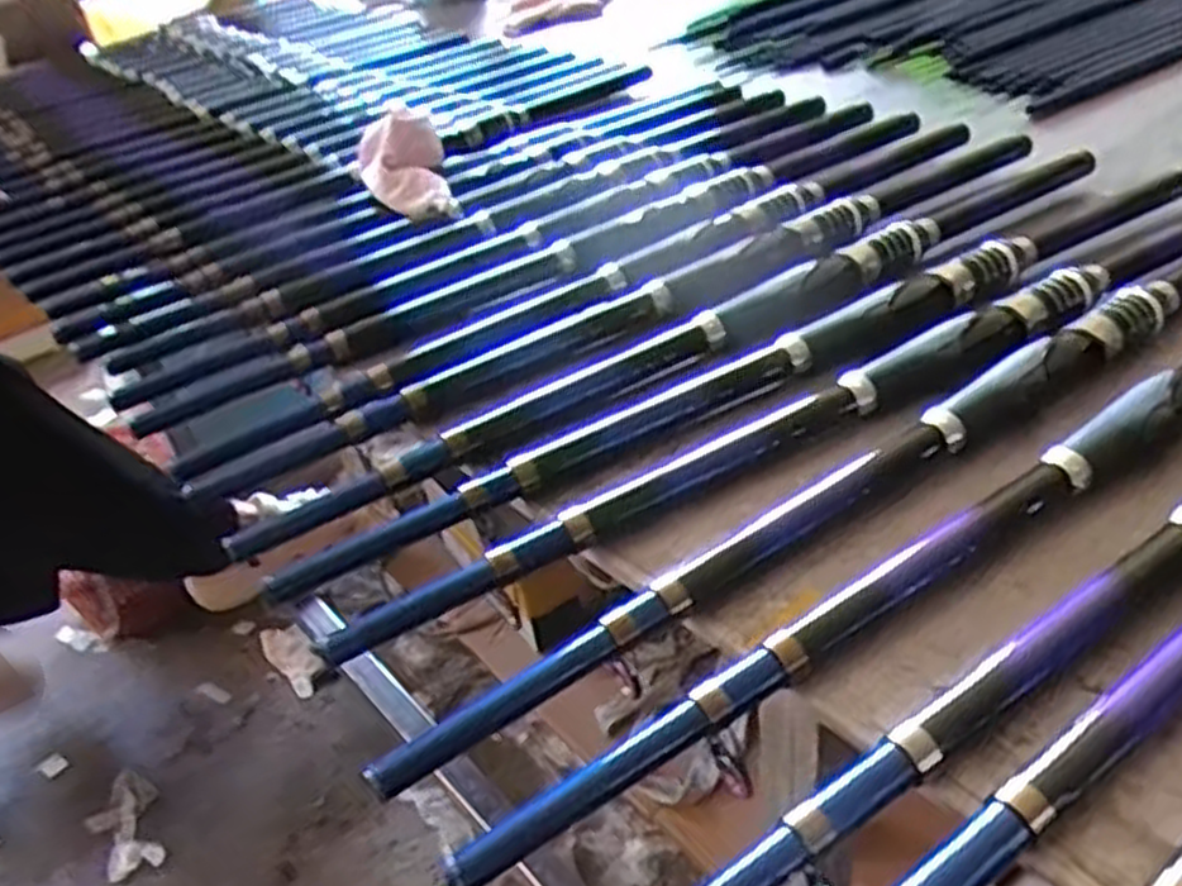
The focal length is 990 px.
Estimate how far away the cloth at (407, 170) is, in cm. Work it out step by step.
Edge pixels: (411, 108), (412, 220)
Actual size ≈ 9.0 cm
Apparent size = √((412 − 411)² + (220 − 108)²) = 112 px
Distance = focal length × actual size ÷ apparent size = 990 × 9.0 ÷ 112 = 79.6 cm
